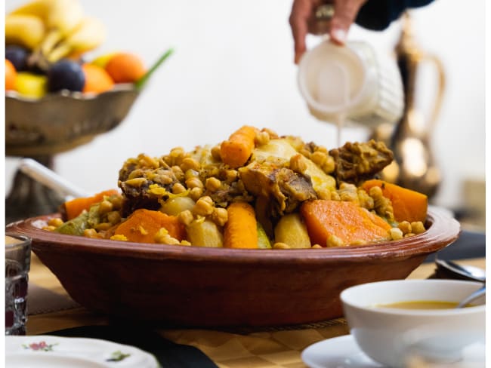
1. Quick question, how long is the terracotta dish located at (226, 275)?
Options: 0.039 metres | 0.077 metres | 0.304 metres | 0.153 metres
0.304 metres
2. which one is more distant the terracotta dish located at (226, 275) or the metal fruit bowl located at (63, 120)
Options: the terracotta dish | the metal fruit bowl
the metal fruit bowl
